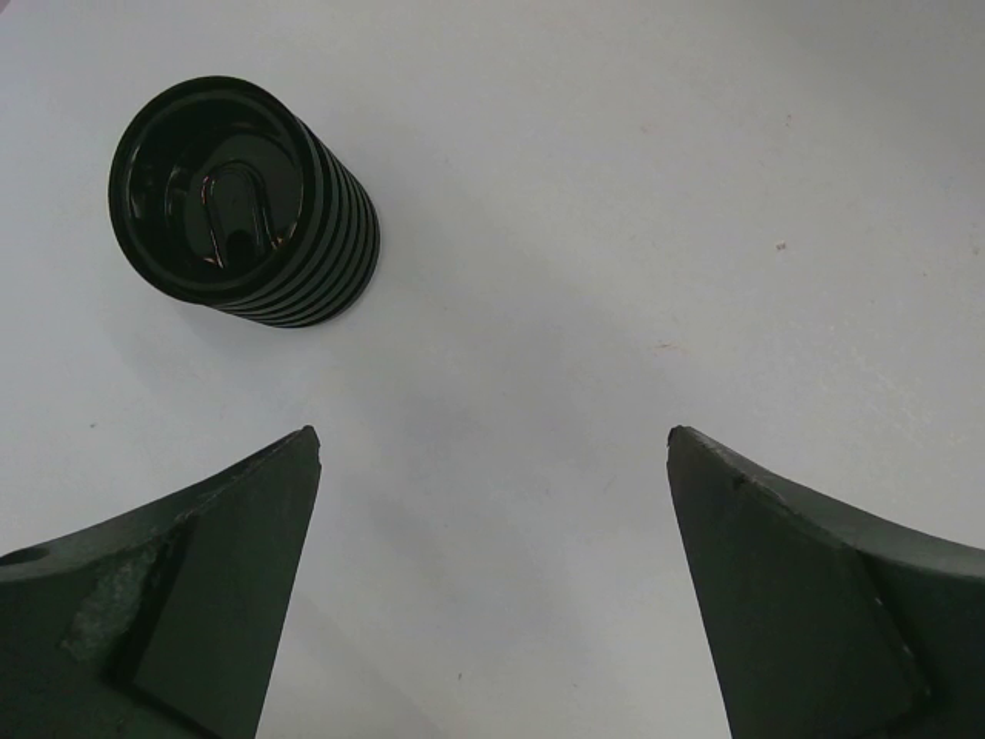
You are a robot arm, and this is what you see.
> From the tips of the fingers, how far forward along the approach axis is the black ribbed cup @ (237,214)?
13.5 cm
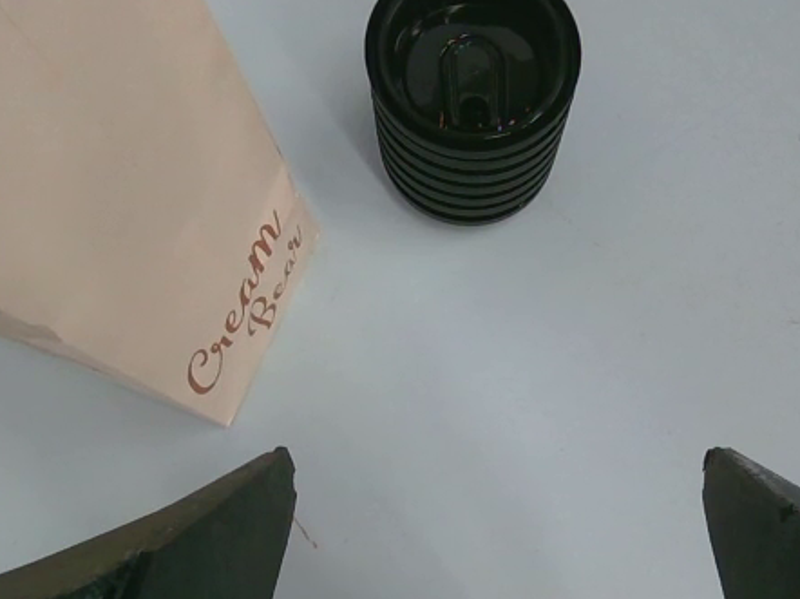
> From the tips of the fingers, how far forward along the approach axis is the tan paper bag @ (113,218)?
9.1 cm
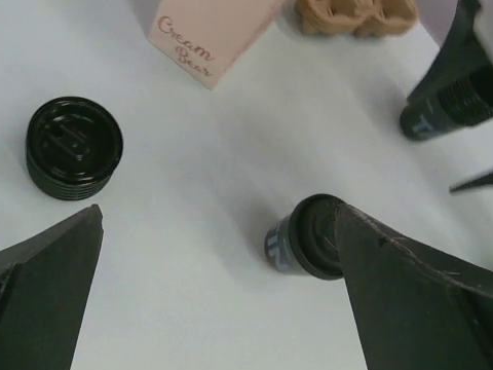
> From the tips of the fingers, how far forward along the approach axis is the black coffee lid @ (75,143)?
18.8 cm
